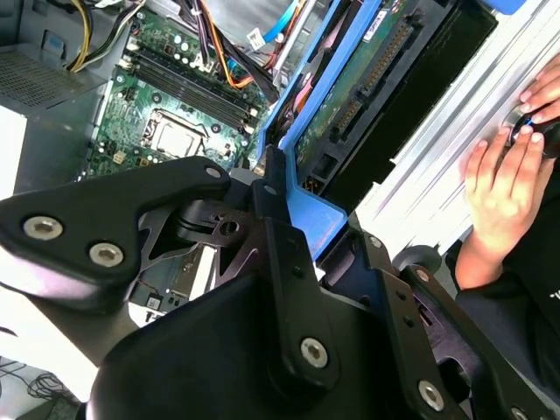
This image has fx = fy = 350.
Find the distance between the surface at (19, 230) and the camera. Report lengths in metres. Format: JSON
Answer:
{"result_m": 0.062}
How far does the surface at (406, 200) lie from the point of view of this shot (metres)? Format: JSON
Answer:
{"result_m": 0.490}
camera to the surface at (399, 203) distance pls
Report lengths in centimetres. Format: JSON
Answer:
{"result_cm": 49.2}
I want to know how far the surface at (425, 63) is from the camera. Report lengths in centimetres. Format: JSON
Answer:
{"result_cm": 11.2}
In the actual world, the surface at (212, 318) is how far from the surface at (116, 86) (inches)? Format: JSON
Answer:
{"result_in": 15.8}
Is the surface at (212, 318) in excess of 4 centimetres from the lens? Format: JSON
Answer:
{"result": true}
